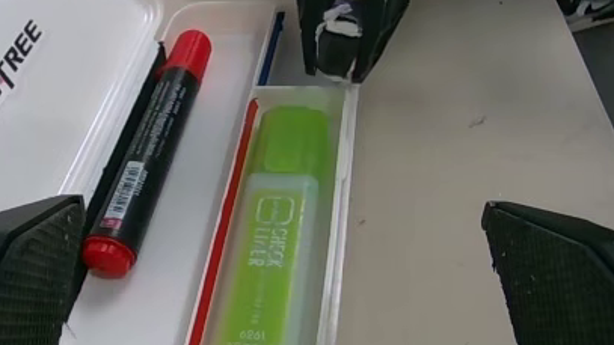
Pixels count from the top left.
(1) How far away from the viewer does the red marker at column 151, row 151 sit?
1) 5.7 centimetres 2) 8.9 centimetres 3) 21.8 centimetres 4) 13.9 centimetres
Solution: 3
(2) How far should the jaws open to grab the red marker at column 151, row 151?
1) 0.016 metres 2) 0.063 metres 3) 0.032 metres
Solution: 1
